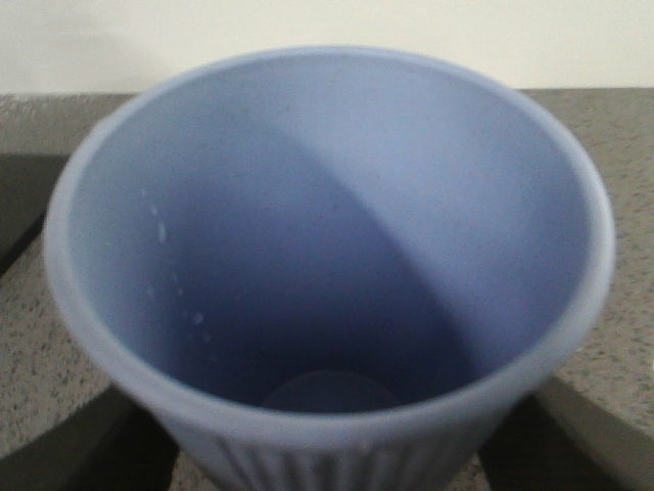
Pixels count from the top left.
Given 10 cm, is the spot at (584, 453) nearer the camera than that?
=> yes
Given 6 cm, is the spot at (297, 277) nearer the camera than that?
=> no
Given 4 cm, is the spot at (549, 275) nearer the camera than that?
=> no
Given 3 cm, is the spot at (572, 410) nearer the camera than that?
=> no
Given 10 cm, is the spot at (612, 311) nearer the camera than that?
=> no
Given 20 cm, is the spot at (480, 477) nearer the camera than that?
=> yes
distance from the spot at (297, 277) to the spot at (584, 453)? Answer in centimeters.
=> 8.6 cm
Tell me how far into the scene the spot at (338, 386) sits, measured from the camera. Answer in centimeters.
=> 16.3 cm
